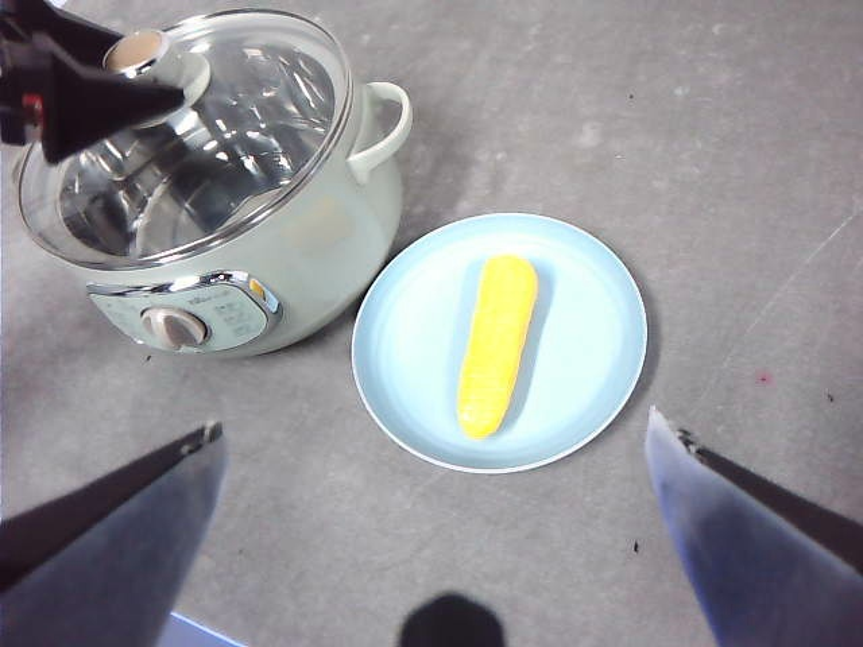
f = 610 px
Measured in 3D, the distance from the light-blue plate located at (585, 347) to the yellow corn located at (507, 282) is 7 centimetres.
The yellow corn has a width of 3 centimetres.
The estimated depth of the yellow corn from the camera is 41 centimetres.
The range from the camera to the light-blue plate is 41 centimetres.
